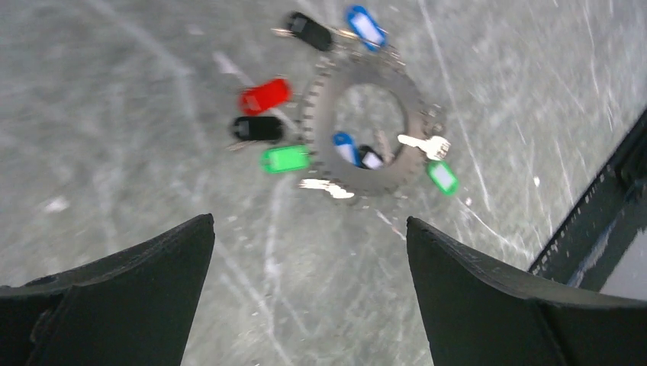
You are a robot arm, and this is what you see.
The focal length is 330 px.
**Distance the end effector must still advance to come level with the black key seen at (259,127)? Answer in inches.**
About 5.8 in.

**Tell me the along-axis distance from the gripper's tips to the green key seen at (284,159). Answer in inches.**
About 5.1 in.

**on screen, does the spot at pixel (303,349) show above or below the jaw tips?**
Below.

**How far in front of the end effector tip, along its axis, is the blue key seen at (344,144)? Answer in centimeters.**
About 15.5 cm.

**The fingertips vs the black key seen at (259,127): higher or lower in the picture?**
Lower.

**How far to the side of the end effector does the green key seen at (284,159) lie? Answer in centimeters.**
Left 3.1 cm.

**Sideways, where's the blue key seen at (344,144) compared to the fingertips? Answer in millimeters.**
Right 26 mm.

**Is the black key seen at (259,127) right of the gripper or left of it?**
Left.

